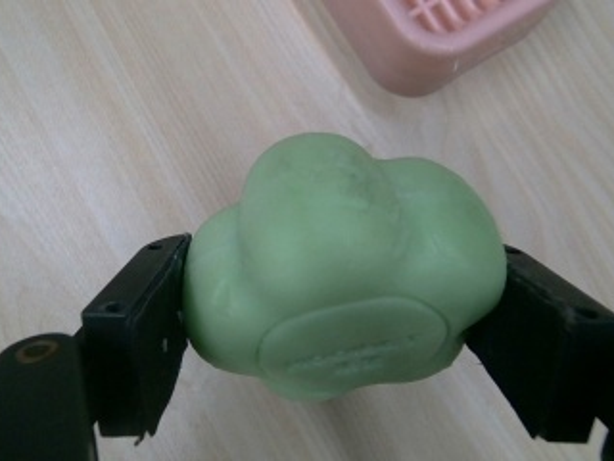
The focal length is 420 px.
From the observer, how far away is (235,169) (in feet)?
0.555

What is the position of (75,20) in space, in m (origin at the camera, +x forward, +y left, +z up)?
(0.167, 0.096, 0.087)

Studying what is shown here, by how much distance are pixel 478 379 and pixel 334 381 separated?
0.390 ft

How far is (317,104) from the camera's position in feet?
0.575

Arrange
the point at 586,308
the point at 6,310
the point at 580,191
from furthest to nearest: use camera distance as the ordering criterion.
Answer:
1. the point at 580,191
2. the point at 6,310
3. the point at 586,308

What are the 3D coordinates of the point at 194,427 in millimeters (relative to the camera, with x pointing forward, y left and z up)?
(159, 44, -76)

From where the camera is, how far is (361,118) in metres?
0.177

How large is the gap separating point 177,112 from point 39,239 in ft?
0.244

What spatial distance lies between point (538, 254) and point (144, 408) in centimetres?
16.9

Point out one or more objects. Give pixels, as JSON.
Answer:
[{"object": "pale green lobed soap", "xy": [344, 264]}]

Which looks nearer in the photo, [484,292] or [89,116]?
[484,292]

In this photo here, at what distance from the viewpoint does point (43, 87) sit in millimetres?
163

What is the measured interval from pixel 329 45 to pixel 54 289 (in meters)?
0.150

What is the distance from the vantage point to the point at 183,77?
170mm

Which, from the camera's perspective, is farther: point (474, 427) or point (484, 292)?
point (474, 427)

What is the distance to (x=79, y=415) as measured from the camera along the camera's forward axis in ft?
0.162

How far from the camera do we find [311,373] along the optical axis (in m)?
0.077

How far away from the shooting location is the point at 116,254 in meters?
0.161
